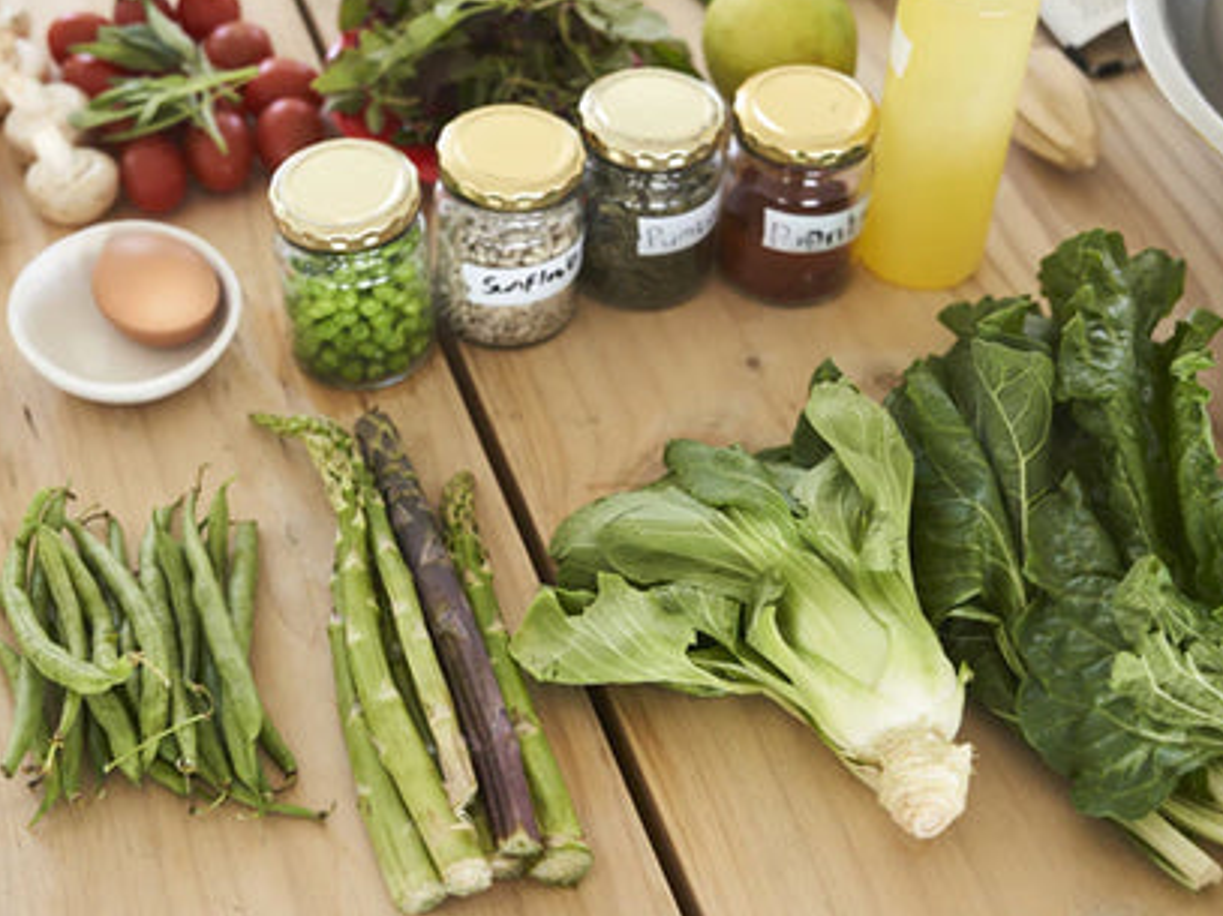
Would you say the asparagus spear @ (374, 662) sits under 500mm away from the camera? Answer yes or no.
no
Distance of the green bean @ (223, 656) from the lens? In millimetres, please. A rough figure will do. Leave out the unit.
890
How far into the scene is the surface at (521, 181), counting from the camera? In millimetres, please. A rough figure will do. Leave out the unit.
933
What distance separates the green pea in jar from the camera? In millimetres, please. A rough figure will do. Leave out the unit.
944
